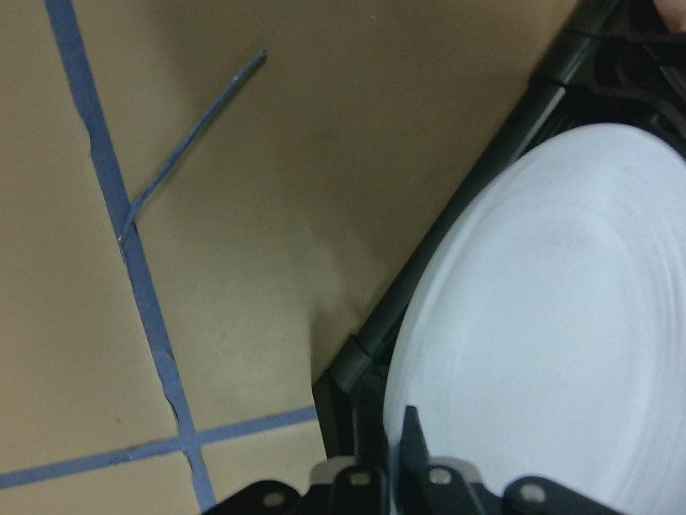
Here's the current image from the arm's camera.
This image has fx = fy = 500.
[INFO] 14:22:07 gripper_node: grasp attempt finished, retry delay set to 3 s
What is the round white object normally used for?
Serving food

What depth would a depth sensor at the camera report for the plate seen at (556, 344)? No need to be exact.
20cm.

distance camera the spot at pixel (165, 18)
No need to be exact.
21cm.

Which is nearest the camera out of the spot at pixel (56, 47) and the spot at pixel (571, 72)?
The spot at pixel (56, 47).

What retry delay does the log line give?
3 s

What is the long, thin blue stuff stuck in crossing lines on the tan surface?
Blue tape

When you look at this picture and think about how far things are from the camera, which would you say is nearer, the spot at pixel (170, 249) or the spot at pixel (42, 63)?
The spot at pixel (42, 63).

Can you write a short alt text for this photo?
A white plate stands tilted in a black rack on a tan surface marked with blue lines, with gripper fingers at the bottom edge.

